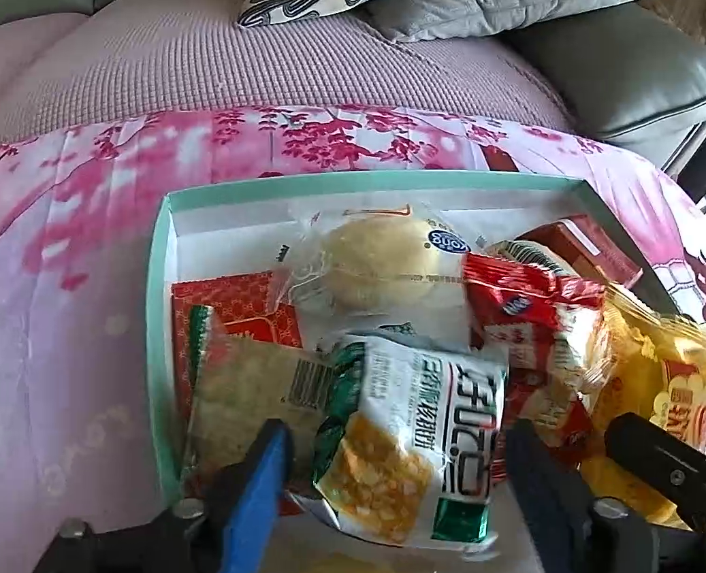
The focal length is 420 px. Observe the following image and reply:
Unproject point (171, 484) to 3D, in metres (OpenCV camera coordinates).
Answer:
(-0.066, 0.067, 0.126)

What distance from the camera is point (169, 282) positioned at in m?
0.194

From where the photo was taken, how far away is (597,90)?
0.414 metres

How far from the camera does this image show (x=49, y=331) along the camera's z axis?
17.5cm

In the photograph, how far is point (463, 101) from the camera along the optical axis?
15.18 inches

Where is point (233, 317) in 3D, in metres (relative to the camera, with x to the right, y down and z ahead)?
(-0.055, 0.013, 0.185)

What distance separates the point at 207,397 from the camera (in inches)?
5.21

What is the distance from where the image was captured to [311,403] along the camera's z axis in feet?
0.439

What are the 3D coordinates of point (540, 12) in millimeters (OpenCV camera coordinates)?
(226, -359, 412)

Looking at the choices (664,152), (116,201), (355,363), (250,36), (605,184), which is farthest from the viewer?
(664,152)

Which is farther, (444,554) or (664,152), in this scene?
(664,152)

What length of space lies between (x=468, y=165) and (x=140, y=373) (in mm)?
261

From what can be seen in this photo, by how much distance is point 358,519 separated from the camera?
3.97 inches

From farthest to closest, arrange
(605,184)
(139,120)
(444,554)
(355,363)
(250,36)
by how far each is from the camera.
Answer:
(250,36) → (605,184) → (139,120) → (444,554) → (355,363)

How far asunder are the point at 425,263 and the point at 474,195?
11.6cm

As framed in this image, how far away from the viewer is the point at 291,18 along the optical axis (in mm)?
397

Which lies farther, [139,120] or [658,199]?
[658,199]

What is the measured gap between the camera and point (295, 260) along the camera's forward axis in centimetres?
18.6

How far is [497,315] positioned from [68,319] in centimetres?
20.3

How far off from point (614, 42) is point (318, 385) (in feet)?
1.854

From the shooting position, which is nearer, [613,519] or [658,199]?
[613,519]

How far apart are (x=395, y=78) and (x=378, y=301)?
0.956 feet

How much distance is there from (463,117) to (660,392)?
0.307 m
